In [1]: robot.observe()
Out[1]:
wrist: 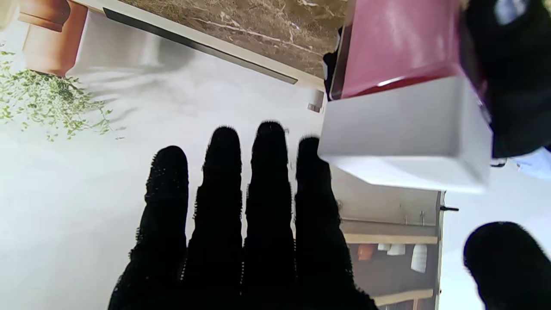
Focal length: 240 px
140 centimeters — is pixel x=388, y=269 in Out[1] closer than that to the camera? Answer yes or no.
yes
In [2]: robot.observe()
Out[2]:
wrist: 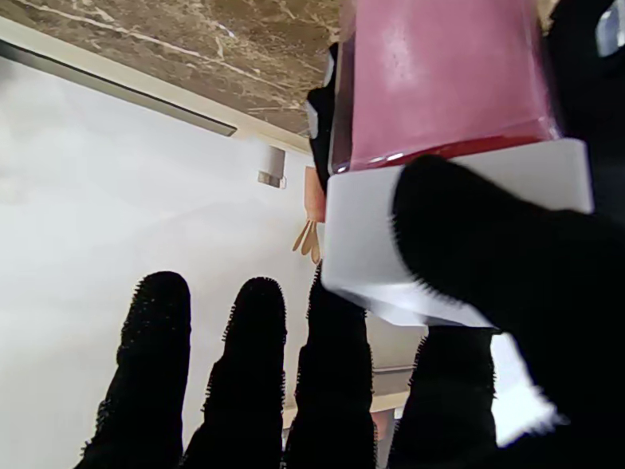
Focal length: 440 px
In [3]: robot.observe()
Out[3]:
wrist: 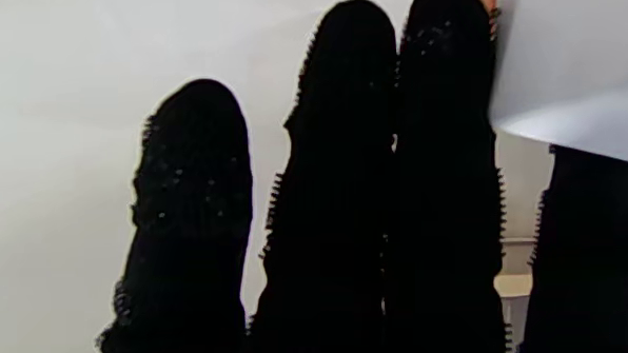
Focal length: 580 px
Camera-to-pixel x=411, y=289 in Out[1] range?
83.3 centimeters
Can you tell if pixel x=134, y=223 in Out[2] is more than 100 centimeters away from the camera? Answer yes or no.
no
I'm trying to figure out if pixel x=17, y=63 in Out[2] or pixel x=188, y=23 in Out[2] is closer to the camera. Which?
pixel x=188, y=23 in Out[2]
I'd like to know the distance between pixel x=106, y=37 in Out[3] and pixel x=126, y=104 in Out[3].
6.1 centimeters
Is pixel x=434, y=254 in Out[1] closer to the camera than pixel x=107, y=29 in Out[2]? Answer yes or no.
no
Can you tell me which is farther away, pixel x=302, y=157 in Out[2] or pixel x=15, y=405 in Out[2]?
pixel x=302, y=157 in Out[2]
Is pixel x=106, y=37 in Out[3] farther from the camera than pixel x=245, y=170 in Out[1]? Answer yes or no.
no
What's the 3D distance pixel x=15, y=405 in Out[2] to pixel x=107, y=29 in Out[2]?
40.2 centimeters
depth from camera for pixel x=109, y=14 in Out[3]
53.9 centimeters
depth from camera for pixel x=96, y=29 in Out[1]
48.7 centimeters
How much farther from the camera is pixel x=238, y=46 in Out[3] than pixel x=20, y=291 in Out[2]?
9.8 centimeters
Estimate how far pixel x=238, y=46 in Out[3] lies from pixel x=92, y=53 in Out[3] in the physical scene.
12.6 centimeters
